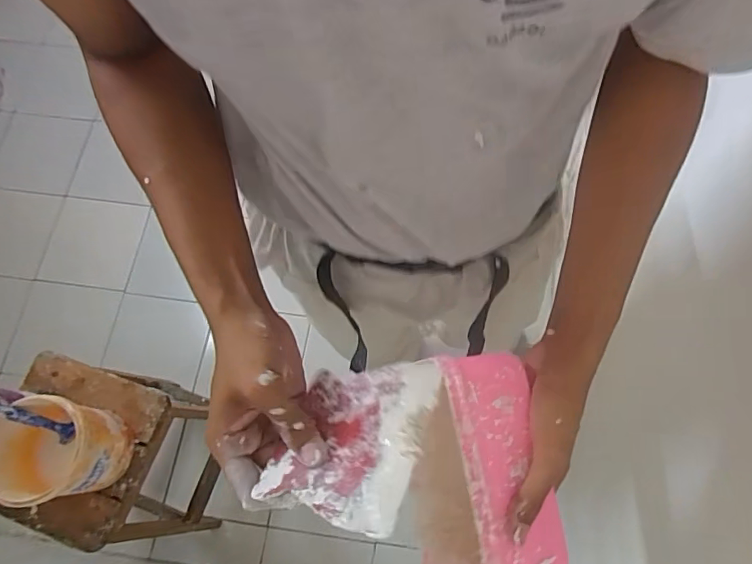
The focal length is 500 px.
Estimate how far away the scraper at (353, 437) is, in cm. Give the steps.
Edge pixels: (430, 360), (374, 540)
Physical size ≈ 12.7 cm
Size in pixels = √((430 − 374)² + (540 − 360)²) = 189 px
Depth = focal length × physical size ÷ size in pixels = 500 × 12.7 ÷ 189 = 33.6 cm
